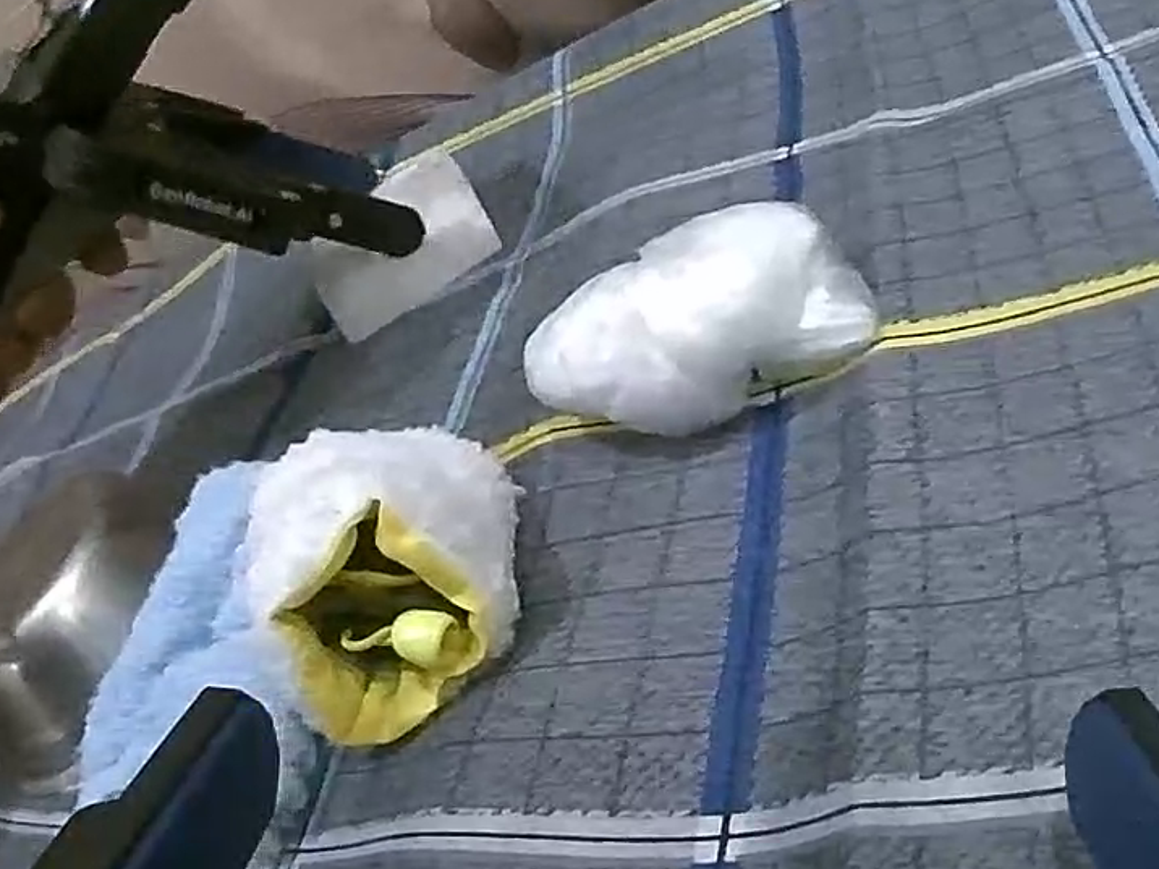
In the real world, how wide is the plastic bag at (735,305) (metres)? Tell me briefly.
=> Measured across, the plastic bag at (735,305) comes to 0.04 m.
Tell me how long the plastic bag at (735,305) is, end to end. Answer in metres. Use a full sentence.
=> Along its longest axis, the plastic bag at (735,305) measures 0.07 m.
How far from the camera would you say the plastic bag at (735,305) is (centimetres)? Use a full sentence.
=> The plastic bag at (735,305) is at a depth of 21 cm.
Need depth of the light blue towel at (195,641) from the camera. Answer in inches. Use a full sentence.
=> The light blue towel at (195,641) is at a depth of 8 in.
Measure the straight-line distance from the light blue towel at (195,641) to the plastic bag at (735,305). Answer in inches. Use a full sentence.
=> The real-world distance between the light blue towel at (195,641) and the plastic bag at (735,305) is approximately 6 in.
